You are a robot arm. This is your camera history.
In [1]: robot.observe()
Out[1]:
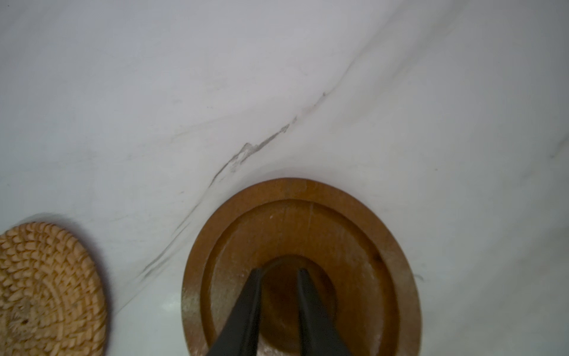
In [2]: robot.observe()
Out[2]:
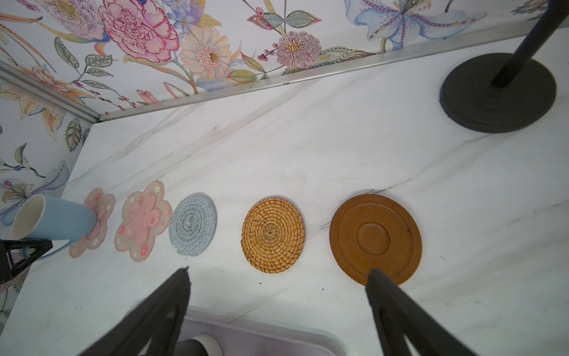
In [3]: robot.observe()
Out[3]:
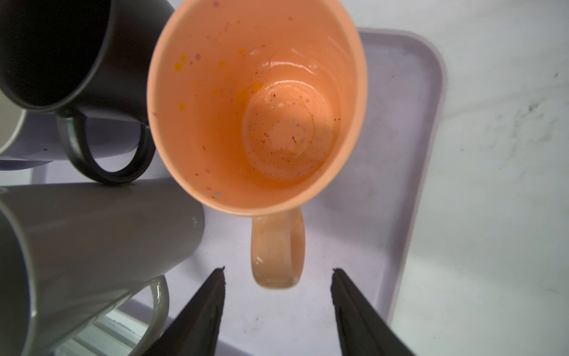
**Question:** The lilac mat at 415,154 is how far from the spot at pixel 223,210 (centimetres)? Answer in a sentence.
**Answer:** Measured in 3D, the distance from the spot at pixel 223,210 to the lilac mat at 415,154 is 14.1 cm.

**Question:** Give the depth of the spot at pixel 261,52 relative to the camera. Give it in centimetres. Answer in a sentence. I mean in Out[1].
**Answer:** Looking through the camera, the spot at pixel 261,52 is about 11.4 cm away.

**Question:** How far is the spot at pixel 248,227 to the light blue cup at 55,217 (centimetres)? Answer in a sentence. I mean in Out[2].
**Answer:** The spot at pixel 248,227 and the light blue cup at 55,217 are 40.8 cm apart.

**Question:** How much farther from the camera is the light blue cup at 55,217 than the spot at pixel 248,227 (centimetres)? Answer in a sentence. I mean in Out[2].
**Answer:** The extra depth of the light blue cup at 55,217 over the spot at pixel 248,227 is 7.3 cm.

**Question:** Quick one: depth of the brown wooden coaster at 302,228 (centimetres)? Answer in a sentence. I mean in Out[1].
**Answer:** From the lens, the brown wooden coaster at 302,228 is about 9.6 cm away.

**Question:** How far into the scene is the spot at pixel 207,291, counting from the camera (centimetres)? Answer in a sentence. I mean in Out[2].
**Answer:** The depth at the spot at pixel 207,291 is 32.3 cm.

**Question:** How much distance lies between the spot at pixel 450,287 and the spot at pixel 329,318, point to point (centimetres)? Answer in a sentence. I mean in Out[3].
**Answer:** Measured point to point, the spot at pixel 450,287 and the spot at pixel 329,318 are 9.2 cm apart.

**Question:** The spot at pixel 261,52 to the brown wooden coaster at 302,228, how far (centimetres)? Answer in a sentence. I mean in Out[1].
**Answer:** The estimated distance from the brown wooden coaster at 302,228 to the spot at pixel 261,52 is 9.3 cm.

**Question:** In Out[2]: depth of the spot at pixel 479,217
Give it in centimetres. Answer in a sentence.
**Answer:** Measured from the camera, the spot at pixel 479,217 is 23.6 cm away.

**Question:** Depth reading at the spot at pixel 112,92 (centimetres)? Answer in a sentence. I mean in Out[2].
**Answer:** The spot at pixel 112,92 sits 56.8 cm from the camera.

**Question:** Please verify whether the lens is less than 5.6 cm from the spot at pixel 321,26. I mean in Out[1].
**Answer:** No

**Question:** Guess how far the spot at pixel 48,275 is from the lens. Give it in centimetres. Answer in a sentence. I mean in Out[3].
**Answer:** The distance from the camera to the spot at pixel 48,275 is 8.6 cm.

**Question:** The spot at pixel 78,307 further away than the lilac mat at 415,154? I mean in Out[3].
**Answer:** No

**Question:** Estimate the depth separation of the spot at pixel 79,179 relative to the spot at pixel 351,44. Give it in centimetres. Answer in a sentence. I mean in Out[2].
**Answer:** The camera's distance to the spot at pixel 79,179 is greater than its distance to the spot at pixel 351,44 by 19.4 cm.

